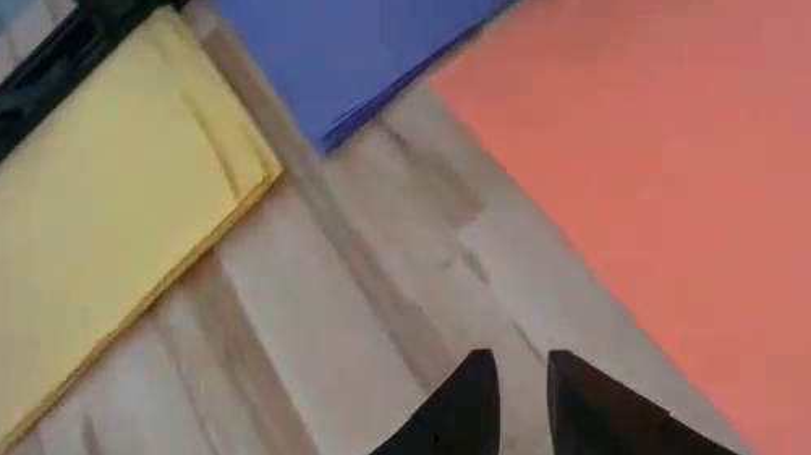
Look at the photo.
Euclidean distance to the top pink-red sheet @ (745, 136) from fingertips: 0.199 m
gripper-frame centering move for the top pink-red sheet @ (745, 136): 0.113 m right / 0.035 m up
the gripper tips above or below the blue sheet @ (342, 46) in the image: below
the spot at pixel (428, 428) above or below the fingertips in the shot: below
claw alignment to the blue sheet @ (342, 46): 0.104 m left / 0.083 m up
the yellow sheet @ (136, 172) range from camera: 0.380 m
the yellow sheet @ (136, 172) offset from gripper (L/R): 0.263 m left
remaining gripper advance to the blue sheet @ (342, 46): 0.286 m
